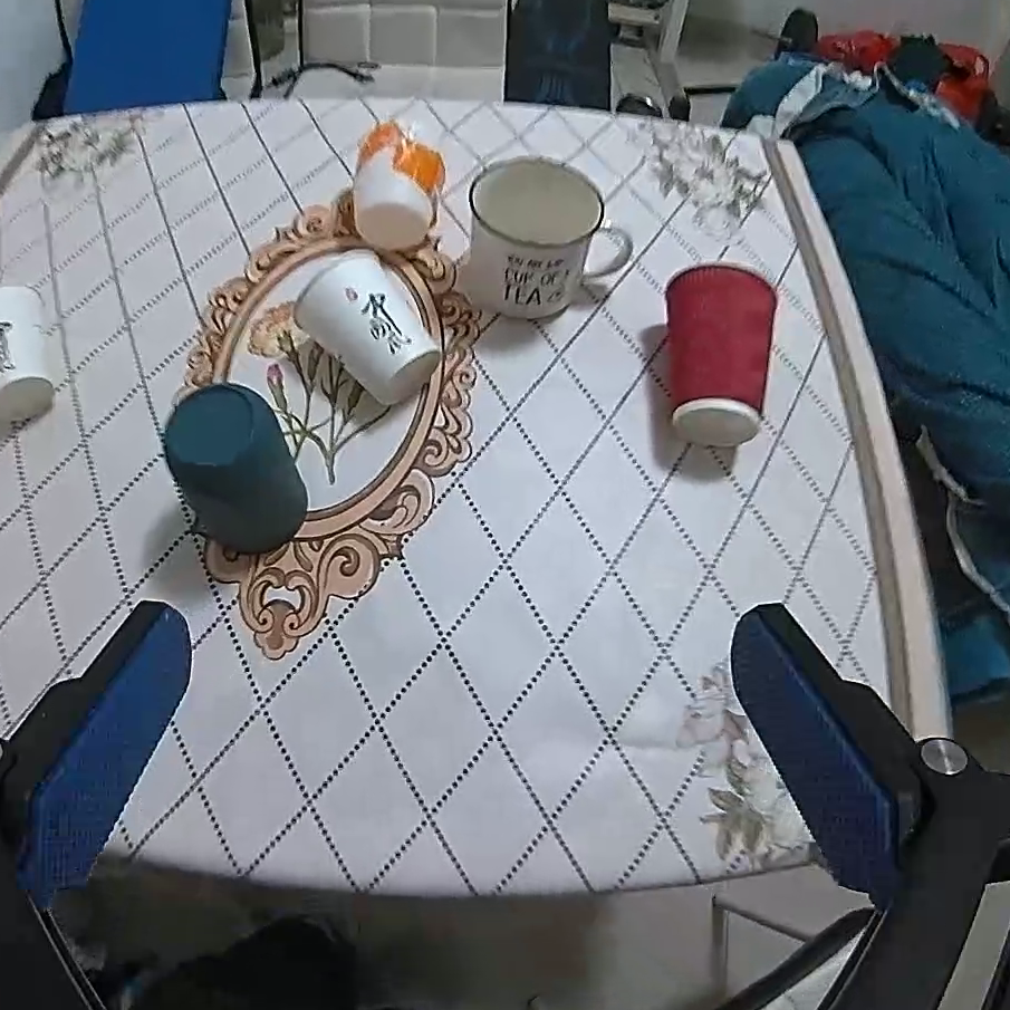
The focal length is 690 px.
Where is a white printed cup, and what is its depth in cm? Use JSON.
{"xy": [369, 325], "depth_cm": 43.1}
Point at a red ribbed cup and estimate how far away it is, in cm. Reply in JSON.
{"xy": [718, 356], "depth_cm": 42.4}
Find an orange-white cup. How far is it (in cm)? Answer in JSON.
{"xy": [394, 185], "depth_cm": 49.4}
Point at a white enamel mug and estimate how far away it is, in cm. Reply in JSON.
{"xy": [539, 236], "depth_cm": 44.2}
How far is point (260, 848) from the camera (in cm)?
31.5
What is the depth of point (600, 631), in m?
0.393
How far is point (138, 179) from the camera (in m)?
0.585
